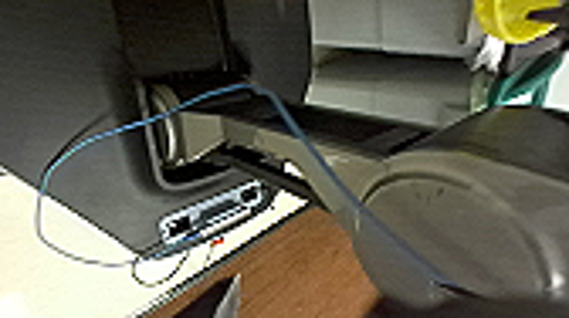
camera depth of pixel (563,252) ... 5.1 in
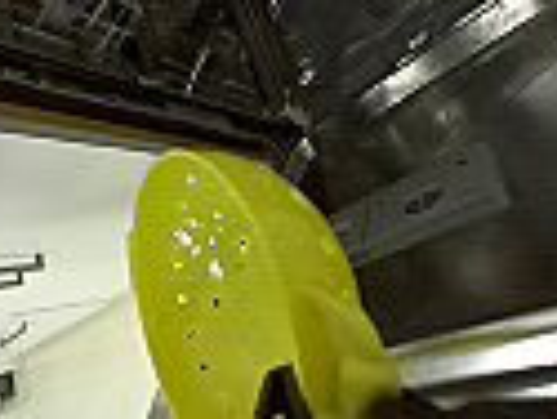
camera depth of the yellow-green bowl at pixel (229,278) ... 8.3 in
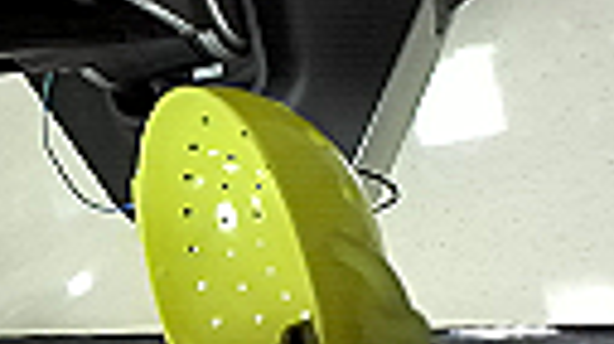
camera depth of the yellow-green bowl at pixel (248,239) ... 8.3 in
